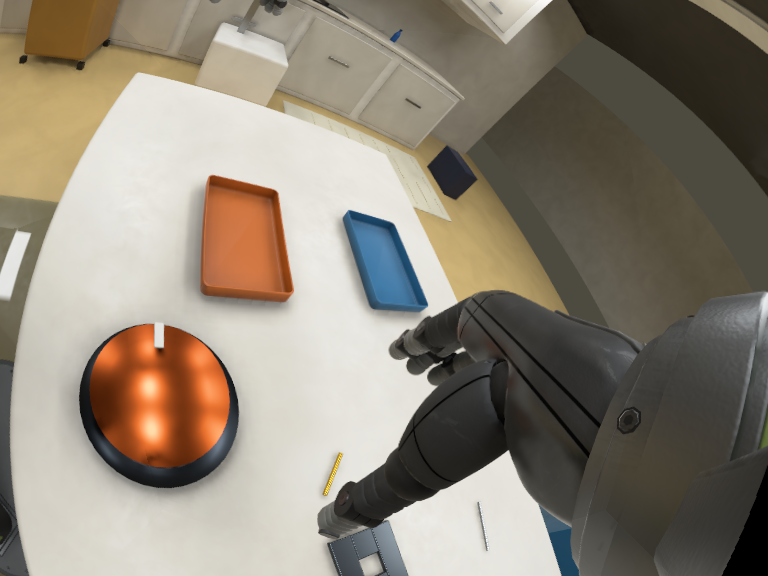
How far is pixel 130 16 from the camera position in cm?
135.8

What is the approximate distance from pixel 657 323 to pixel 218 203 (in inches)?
291.32

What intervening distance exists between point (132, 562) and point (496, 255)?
3.58 meters

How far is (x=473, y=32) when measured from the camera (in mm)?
3339

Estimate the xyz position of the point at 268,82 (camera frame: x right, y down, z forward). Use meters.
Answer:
(-0.835, -1.486, 1.952)

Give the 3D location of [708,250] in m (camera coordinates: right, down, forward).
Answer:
(6.410, -0.741, 4.192)

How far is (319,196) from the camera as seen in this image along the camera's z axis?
655 mm

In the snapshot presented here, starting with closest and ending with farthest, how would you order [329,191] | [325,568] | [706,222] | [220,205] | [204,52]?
[325,568], [220,205], [329,191], [204,52], [706,222]

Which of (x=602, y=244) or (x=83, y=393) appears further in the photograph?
(x=602, y=244)

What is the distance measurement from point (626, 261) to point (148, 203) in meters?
7.60

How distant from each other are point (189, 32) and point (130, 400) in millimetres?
2951

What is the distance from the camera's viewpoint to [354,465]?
0.37m

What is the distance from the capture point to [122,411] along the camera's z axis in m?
0.20

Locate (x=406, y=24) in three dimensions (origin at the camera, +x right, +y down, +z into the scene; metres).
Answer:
(0.275, -3.215, 3.100)

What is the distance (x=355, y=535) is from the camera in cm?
30.7

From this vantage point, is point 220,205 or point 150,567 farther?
point 220,205

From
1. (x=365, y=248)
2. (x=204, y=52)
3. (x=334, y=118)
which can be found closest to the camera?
(x=365, y=248)

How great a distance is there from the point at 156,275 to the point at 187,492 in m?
0.26

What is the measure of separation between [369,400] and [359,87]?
123.35 inches

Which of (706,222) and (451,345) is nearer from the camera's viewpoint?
(451,345)

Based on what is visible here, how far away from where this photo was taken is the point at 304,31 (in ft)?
6.97

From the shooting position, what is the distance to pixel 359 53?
244.4cm

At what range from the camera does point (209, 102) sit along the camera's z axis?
1.987ft
